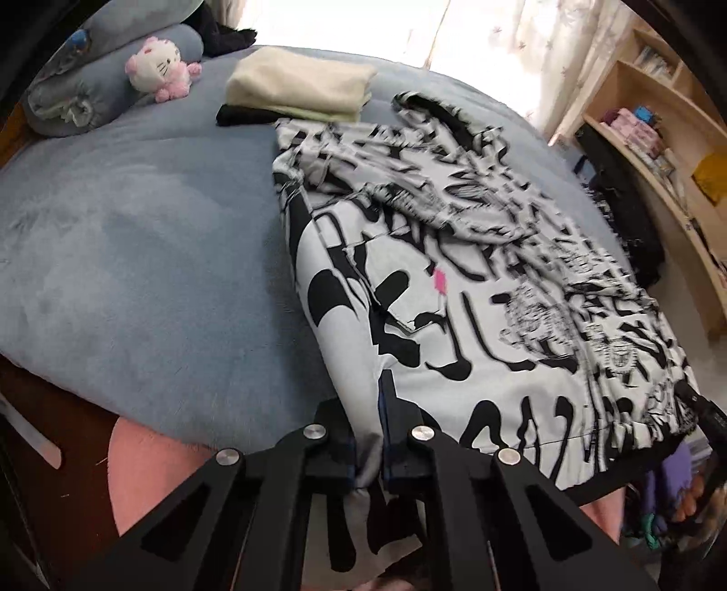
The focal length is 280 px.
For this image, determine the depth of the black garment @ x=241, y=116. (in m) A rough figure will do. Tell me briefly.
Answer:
0.38 metres from the camera.
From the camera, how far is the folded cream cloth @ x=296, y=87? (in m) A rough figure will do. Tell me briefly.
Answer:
Its depth is about 0.38 metres.
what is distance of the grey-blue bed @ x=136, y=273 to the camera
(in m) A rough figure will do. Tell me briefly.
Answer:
About 0.21 metres from the camera.
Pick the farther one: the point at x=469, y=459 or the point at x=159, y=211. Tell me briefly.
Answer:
The point at x=159, y=211 sits farther back.
